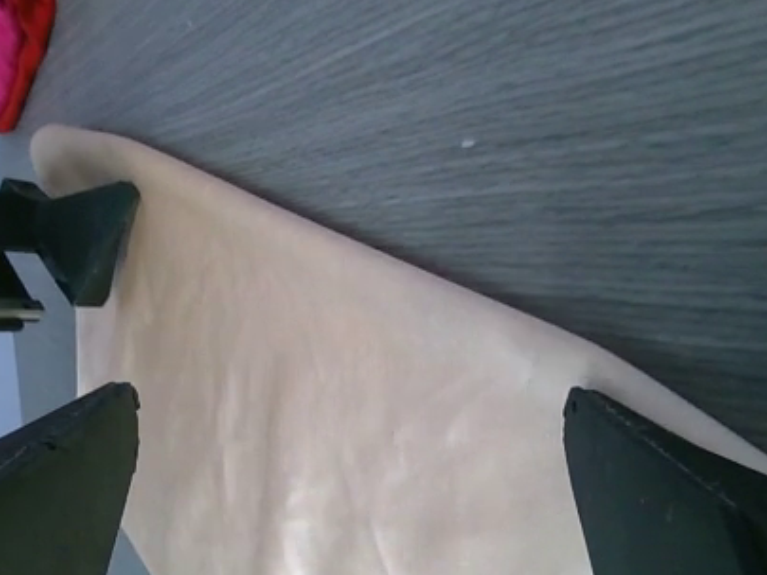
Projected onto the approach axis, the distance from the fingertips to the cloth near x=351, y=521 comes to 1.8 cm.
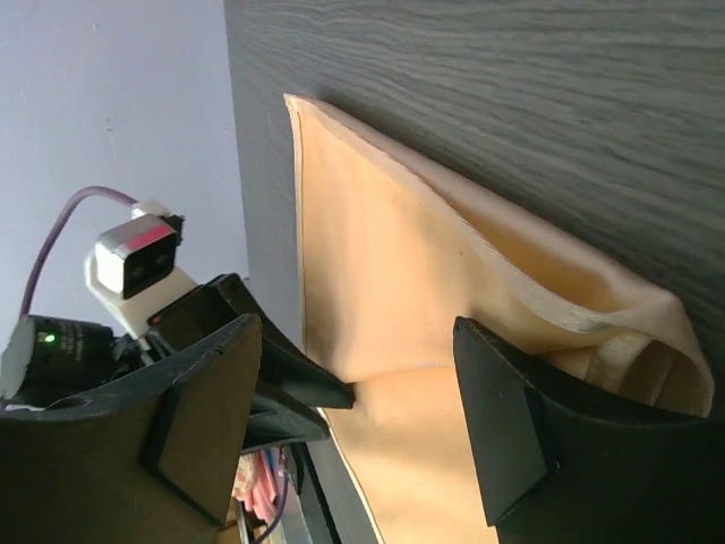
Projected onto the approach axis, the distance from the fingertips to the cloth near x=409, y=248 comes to 3.5 cm.
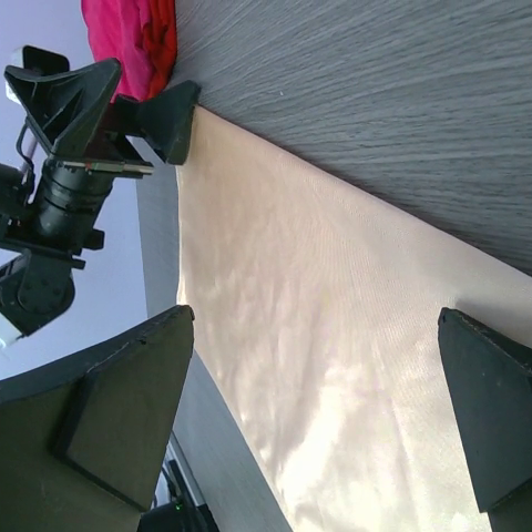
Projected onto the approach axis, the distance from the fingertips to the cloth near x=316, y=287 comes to 5.8 cm.
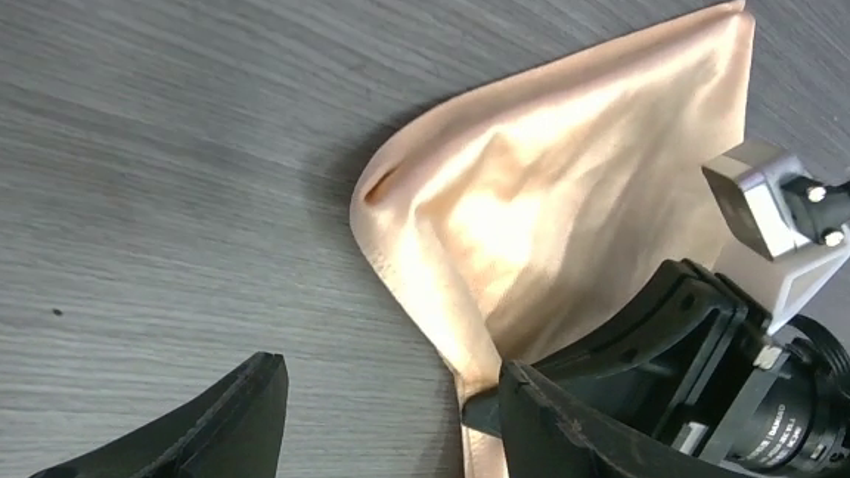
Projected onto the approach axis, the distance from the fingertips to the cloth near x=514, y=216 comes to 11.6 cm.
